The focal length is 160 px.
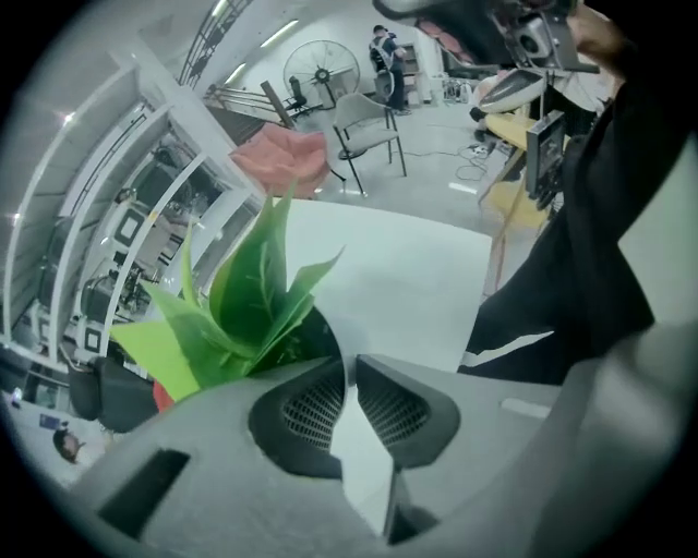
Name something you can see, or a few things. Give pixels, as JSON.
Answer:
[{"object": "leaves", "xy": [256, 289]}]

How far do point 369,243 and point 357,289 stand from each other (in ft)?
0.29

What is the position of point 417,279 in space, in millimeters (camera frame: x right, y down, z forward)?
(104, 6, 243)

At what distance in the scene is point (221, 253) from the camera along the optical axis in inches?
62.99

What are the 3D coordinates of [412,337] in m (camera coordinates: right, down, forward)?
(0.088, 0.086, 0.214)

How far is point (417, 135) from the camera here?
5.667ft

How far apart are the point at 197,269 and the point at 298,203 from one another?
1825mm

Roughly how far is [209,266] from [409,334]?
212.2cm

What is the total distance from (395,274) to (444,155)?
2036 millimetres

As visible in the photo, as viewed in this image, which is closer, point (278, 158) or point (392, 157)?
point (278, 158)

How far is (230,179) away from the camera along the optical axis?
3.691 ft

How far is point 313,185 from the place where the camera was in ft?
4.40

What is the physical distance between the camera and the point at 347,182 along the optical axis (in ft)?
5.49

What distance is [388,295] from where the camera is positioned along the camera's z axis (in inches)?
9.80

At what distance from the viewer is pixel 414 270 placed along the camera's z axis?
25.0 cm

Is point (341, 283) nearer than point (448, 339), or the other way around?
point (448, 339)

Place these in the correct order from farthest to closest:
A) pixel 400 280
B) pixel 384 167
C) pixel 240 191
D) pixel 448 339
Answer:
pixel 384 167, pixel 240 191, pixel 400 280, pixel 448 339

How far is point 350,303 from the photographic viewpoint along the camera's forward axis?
0.27m
